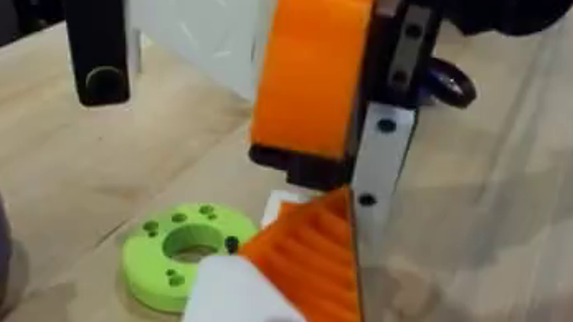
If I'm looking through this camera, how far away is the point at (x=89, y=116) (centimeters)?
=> 57.9
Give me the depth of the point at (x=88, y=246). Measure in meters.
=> 0.427
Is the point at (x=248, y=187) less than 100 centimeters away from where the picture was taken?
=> yes
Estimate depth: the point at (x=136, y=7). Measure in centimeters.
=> 29.2
